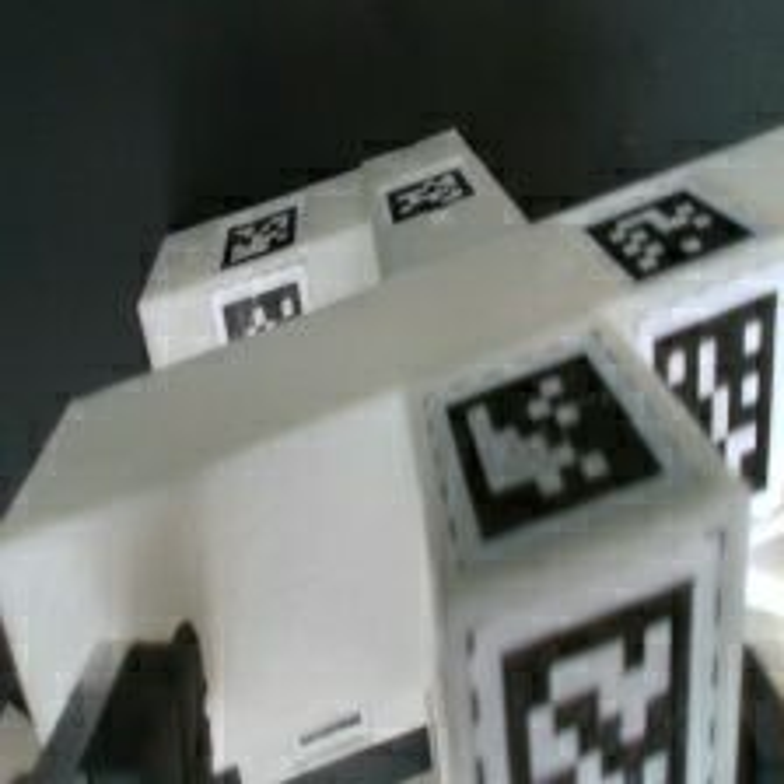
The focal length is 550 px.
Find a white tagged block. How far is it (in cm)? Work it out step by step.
Location: (432, 201)
Endpoints: (371, 221), (490, 179)
Span in pixels = sqrt((490 - 371)^2 + (221 - 179)^2) = 126 px
True span: about 3.0 cm
Distance from the camera = focal length * true span / span in pixels = 550 * 3.0 / 126 = 13.1 cm
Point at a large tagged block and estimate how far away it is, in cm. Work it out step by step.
Location: (589, 544)
Endpoints: (435, 571), (745, 544)
Span in pixels = sqrt((745 - 435)^2 + (571 - 544)^2) = 311 px
True span: about 3.1 cm
Distance from the camera = focal length * true span / span in pixels = 550 * 3.1 / 311 = 5.5 cm
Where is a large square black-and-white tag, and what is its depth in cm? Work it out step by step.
Location: (677, 229)
Endpoints: (613, 254), (724, 211)
Span in pixels = sqrt((724 - 613)^2 + (254 - 211)^2) = 119 px
True span: about 2.0 cm
Distance from the camera = focal length * true span / span in pixels = 550 * 2.0 / 119 = 9.2 cm
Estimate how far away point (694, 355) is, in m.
0.086
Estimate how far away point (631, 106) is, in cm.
17.8
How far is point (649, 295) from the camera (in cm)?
8.4
